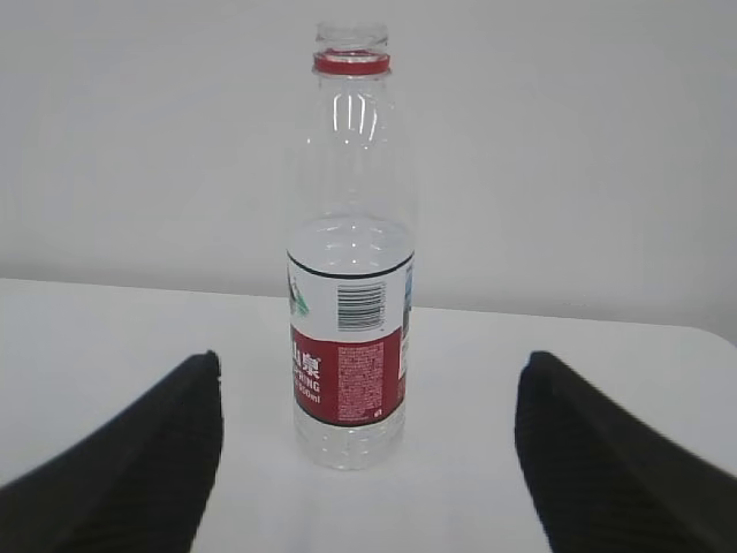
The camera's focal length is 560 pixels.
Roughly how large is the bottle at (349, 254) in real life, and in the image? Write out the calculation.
Actual span ≈ 22.3 cm
Endpoints: (344, 468), (356, 26)
Apparent span = √((356 - 344)² + (468 - 26)²) = 442 px
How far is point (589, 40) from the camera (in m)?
0.38
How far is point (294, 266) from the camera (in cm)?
26.5
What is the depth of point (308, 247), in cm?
25.6
